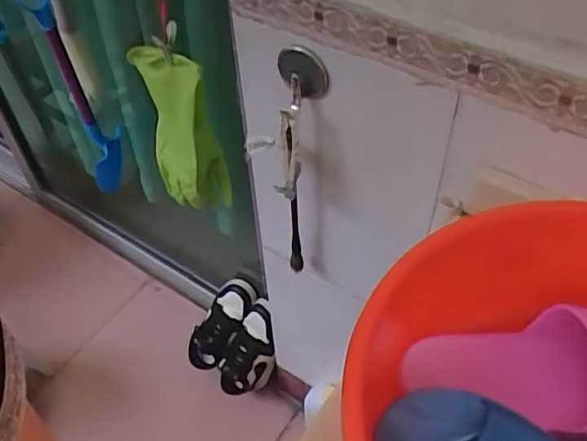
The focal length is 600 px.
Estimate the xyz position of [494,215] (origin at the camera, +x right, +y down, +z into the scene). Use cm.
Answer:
(14.3, -0.4, 42.6)

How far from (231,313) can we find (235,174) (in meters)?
0.295

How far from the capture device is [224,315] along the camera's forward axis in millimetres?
1256

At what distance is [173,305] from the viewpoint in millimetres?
1483

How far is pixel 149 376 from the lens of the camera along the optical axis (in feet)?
4.156

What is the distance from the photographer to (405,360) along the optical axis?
467mm

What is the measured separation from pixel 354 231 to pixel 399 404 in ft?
1.175

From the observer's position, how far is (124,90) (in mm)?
1225

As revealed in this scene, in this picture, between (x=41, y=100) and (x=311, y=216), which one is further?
(x=41, y=100)

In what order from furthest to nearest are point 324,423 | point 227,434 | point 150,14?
point 227,434 → point 150,14 → point 324,423

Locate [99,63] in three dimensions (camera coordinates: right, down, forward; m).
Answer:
(-0.393, -0.318, 1.217)

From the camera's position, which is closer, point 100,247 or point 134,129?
point 134,129

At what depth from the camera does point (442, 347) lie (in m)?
0.461

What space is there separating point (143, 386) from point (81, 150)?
2.171 ft

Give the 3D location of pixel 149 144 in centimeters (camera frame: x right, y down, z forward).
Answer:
(-30.9, -16.4, 128.9)

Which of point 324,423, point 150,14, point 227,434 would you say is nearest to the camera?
point 324,423

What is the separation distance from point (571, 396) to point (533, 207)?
0.135m

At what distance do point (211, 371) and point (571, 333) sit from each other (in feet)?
3.186

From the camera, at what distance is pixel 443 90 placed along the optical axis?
0.511 meters

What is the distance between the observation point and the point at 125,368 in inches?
49.79

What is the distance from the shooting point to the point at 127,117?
1.288 metres

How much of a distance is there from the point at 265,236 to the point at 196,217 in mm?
489

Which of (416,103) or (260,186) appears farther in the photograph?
(260,186)
